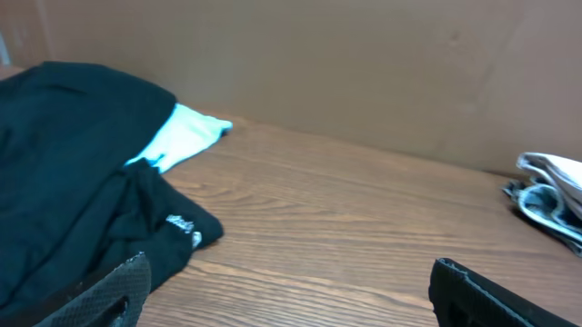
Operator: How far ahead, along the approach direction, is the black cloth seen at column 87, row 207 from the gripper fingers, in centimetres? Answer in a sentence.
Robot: The forward distance from the fingertips along the approach axis to the black cloth seen at column 87, row 207 is 15.9 cm.
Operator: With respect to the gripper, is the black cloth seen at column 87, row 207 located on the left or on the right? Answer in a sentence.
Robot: To line up with the black cloth seen at column 87, row 207, the gripper must shift left.
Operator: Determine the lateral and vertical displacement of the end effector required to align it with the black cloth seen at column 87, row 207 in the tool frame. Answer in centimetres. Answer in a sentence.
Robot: In the gripper's own frame, pointing the fingers straight at the black cloth seen at column 87, row 207 calls for a shift of 19.3 cm left and 8.6 cm down.
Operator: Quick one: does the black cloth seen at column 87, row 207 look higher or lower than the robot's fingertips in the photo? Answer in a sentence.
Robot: The black cloth seen at column 87, row 207 is higher in the photo.
